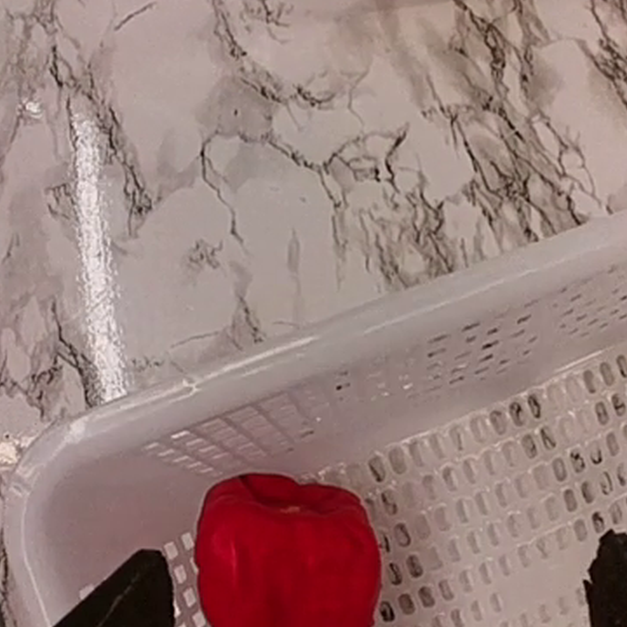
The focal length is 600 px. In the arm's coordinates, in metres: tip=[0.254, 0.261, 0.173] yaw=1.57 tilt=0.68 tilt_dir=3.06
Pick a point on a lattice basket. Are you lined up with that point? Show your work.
Lattice basket: pixel (403, 323)
Going straight down, the gripper lands at: (353, 490)
Gap right in the picture ≈ 0.012 m
Gap up in the picture ≈ 0.055 m
Picture right, in the arm's axes = (cos(yaw), sin(yaw)) = (cos(1.57), sin(1.57)) = (0.001, 1.000)
Picture up, in the arm's axes = (-sin(yaw), cos(yaw)) = (-1.000, 0.001)
Move = gap right × picture right + gap up × picture up = 0.012 × (0.001, 1.000) + 0.055 × (-1.000, 0.001) = (-0.055, 0.012) m
New position = tip + move = (0.254, 0.261) + (-0.055, 0.012) = (0.199, 0.273) m
Length of the move = √((-0.055)² + 0.012²) = 0.056 m
Lined up (within 0.02 m)? 0.056 ≥ 0.02, so no
